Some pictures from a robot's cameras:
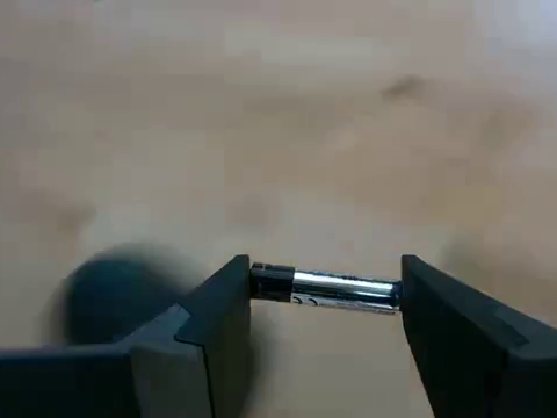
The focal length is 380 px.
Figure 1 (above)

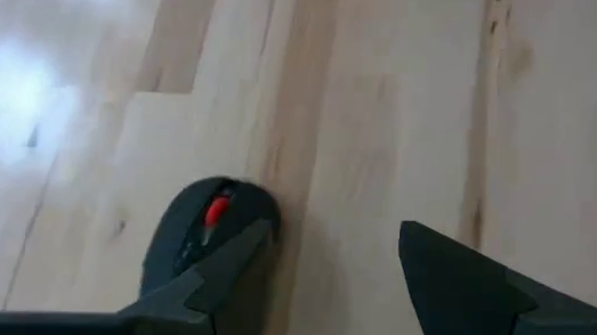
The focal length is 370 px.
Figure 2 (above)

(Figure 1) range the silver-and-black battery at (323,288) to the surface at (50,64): 26.8 cm
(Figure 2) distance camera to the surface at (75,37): 27.2 cm
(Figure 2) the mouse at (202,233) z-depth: 17.1 cm
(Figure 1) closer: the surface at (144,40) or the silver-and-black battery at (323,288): The silver-and-black battery at (323,288)
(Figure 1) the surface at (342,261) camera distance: 17.6 cm
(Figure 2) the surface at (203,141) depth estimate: 22.3 cm
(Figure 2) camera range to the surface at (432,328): 8.5 cm
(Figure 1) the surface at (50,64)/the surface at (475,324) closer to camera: The surface at (475,324)
